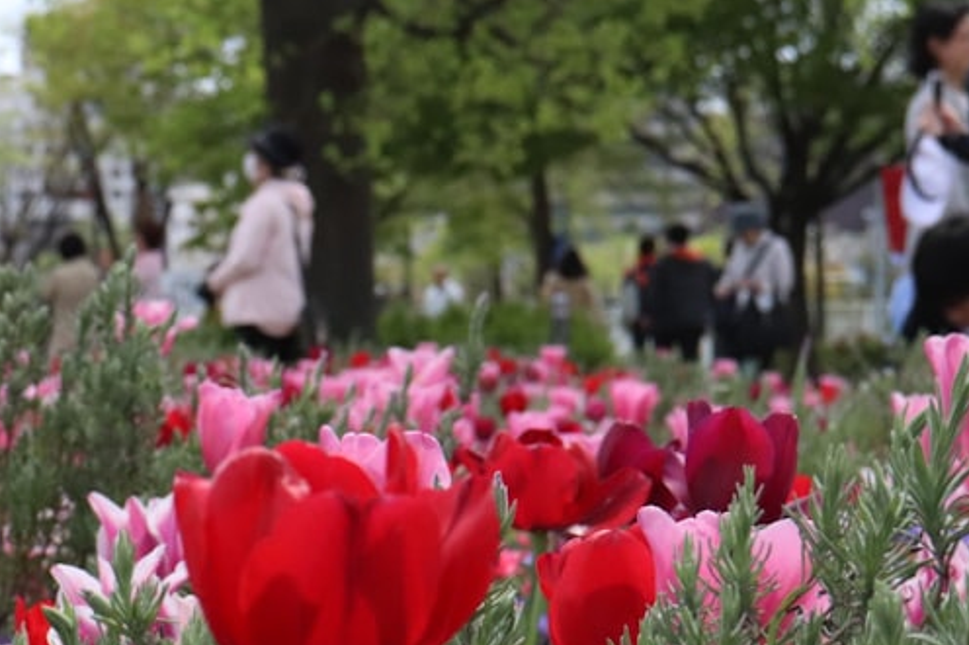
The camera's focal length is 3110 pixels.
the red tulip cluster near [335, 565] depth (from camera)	74.9 cm
